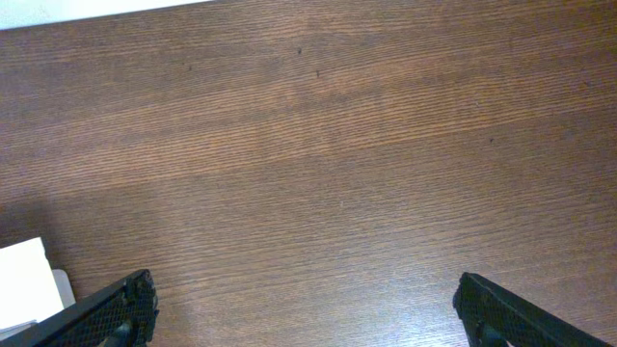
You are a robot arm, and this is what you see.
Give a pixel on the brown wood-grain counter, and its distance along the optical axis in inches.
(317, 145), 10.6 inches
